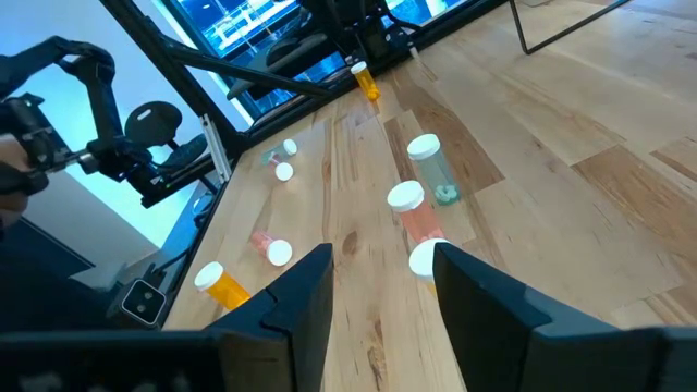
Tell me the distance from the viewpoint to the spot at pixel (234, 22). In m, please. 2.953m or so.
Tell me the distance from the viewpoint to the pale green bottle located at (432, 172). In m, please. 0.295m or so.
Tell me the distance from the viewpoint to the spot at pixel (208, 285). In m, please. 0.305m or so.
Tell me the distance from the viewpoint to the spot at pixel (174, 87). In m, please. 0.674m or so.
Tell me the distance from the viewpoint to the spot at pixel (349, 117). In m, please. 0.591m or so.
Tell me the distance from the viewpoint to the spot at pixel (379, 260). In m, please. 0.303m or so.
